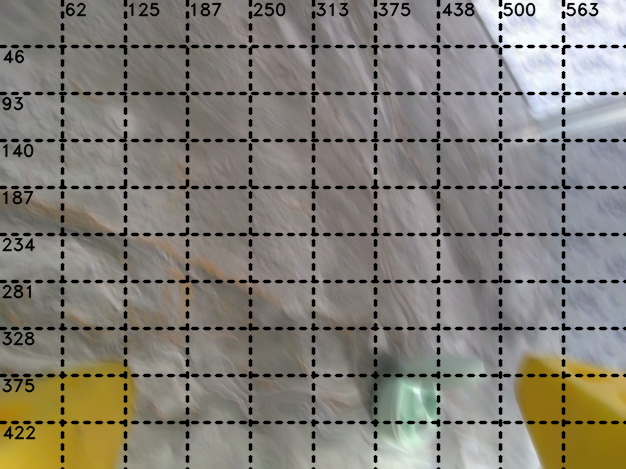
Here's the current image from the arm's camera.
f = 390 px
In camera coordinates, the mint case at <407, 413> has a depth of 218 millimetres.
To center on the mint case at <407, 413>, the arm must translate right.
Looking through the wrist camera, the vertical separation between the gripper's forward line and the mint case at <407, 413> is 115 millimetres down.
